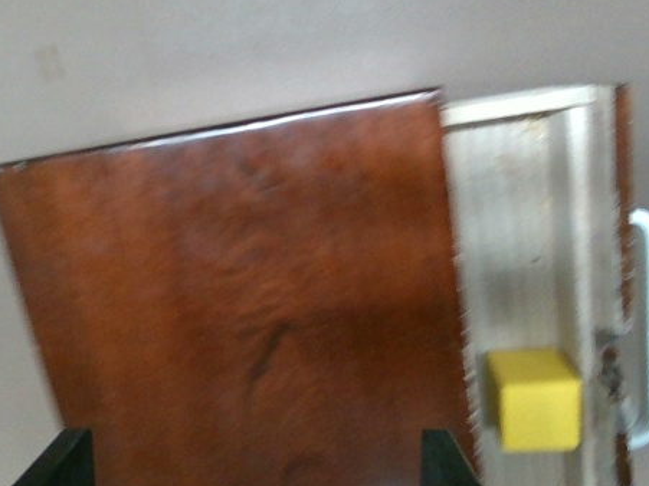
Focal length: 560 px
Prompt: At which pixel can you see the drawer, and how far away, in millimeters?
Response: (531, 210), 382 mm

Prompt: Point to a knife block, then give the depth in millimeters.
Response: Can't see any knife block

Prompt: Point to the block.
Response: (534, 399)

